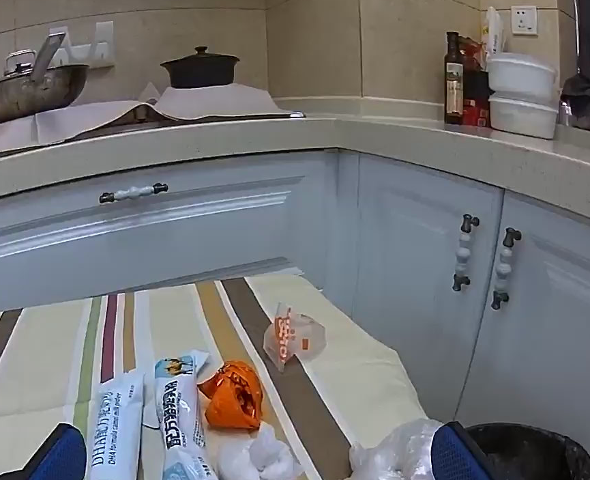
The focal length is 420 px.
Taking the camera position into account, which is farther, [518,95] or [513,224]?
[518,95]

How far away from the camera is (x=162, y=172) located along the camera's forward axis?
70.0cm

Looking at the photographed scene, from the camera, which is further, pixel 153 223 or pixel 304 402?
pixel 153 223

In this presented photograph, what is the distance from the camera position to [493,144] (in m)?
0.501

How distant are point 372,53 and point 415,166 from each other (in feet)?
1.303

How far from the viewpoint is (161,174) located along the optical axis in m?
0.699

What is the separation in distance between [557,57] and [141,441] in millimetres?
1180

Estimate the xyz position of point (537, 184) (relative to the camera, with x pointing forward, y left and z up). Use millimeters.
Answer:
(453, -295, 79)

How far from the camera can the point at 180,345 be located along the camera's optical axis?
0.372 m

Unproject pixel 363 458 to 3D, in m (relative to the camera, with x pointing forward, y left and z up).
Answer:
(0.219, -0.042, -0.125)

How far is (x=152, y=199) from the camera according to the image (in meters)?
0.709

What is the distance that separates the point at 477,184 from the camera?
567 millimetres

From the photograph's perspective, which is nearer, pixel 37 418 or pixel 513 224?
pixel 37 418

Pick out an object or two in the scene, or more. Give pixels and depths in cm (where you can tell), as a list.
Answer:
- white tube (117, 444): 21.4 cm
- wok (24, 92): 68.4 cm
- clear bag (385, 478)
- orange-printed wrapper (293, 338): 33.9 cm
- small orange wad (233, 396): 25.4 cm
- black pot (201, 68): 92.8 cm

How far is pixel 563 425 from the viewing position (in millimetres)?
455

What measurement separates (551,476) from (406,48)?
949 millimetres

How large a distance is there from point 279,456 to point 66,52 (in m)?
1.159

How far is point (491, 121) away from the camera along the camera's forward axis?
0.944m
